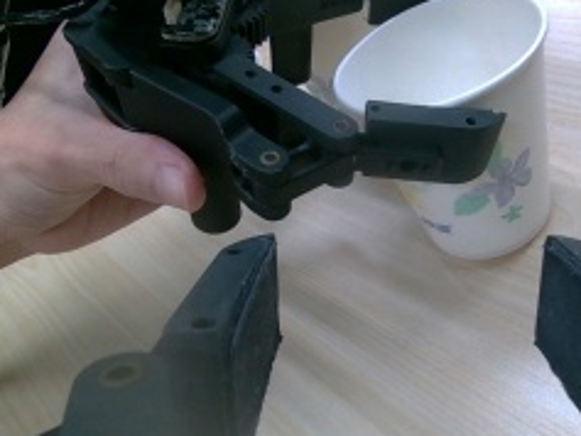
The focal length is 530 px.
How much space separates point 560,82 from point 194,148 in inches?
7.23

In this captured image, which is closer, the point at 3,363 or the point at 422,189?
the point at 422,189

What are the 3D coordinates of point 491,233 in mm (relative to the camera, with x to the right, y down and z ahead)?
(77, 6, 195)

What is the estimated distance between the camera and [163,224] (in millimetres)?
338

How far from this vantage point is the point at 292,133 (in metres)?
0.153

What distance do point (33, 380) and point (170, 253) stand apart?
10.3 cm

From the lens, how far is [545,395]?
0.556ft

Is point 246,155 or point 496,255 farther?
point 496,255

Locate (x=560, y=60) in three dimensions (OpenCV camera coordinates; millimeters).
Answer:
(134, -79, 253)

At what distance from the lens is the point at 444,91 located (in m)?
0.201

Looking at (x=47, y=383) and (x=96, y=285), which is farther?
(x=96, y=285)

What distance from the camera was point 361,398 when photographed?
20.5 cm

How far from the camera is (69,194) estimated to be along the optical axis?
0.658ft

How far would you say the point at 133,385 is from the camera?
6.5cm

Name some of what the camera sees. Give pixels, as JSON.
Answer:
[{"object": "white paper cup", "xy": [493, 180]}]

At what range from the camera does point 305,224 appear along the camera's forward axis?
27.6 cm

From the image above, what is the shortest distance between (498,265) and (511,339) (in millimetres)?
33

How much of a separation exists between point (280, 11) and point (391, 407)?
0.153 m
